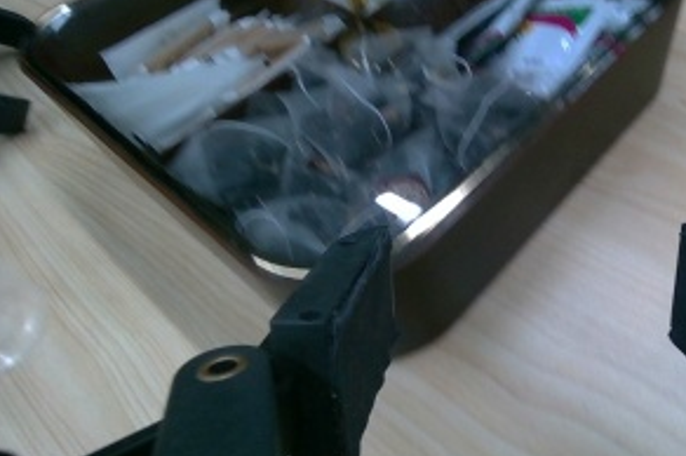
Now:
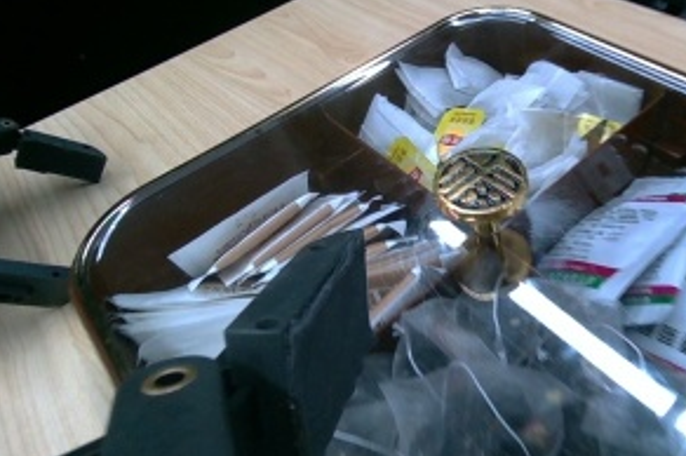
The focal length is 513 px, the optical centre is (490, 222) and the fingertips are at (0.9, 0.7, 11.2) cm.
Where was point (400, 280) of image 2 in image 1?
[294, 45]
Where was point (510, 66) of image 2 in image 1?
out of view
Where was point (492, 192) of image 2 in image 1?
out of view
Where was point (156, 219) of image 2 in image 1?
[88, 28]
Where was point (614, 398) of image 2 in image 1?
[445, 85]
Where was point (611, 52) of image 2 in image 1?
out of view
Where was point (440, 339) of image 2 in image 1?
[324, 72]
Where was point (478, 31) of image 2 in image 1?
out of view
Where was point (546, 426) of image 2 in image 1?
[398, 106]
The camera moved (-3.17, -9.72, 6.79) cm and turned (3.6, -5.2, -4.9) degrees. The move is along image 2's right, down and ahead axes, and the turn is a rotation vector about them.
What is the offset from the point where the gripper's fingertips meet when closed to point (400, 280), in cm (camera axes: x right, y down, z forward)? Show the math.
Same point in image 1: (294, 45)
Lens distortion: small
Without the rotation = (294, 45) rotated by (-3.6, 5.2, 4.9) degrees = (362, 71)
Shift in y = 71 - 280 = -209 px
Pixels from centre = 71 - 222 = -151 px
Depth = (focal length × move down - pixels from centre × move ahead) / shift = (513 × (-9.72) - (-151) × 6.79) / (-209) = (-4986.36 - (-1025.29)) / (-209) = -3961.07 / (-209) = 19.0 cm
Right of the camera = (x - centre x) × depth / focal length = (400 - 490) × 19.0 / 513 = -3.3 cm
Down from the camera = (y - centre y) × depth / focal length = (280 - 222) × 19.0 / 513 = 2.1 cm
From the fingertips = (right, down, depth) - fingertips = (-3.3, 2.1, 19.0) - (0.9, 0.7, 11.2) = (-4.2, 1.4, 7.8) cm
Would the fingertips close on that exact spot? no
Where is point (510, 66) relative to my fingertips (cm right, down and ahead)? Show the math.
Same point in image 1: out of view, so can't triangulate
Estimated depth ≈ 30.6 cm
Right of the camera = (x - centre x) × depth / focal length = (510 - 490) × 30.6 / 513 = 1.2 cm
Down from the camera = (y - centre y) × depth / focal length = (66 - 222) × 30.6 / 513 = -9.3 cm
From the fingertips = (right, down, depth) - fingertips = (1.2, -9.3, 30.6) - (0.9, 0.7, 11.2) = (0.3, -10.0, 19.4) cm
Would the fingertips close on that exact spot? no
